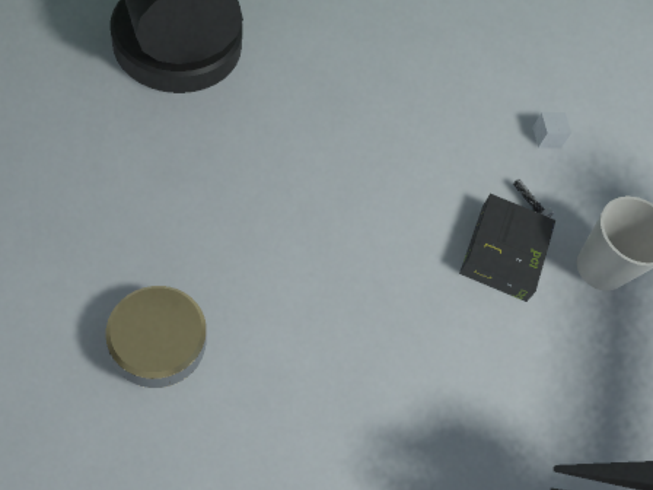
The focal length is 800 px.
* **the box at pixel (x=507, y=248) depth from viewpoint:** 79 centimetres.
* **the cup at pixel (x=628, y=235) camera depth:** 81 centimetres.
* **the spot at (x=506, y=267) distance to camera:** 78 centimetres.
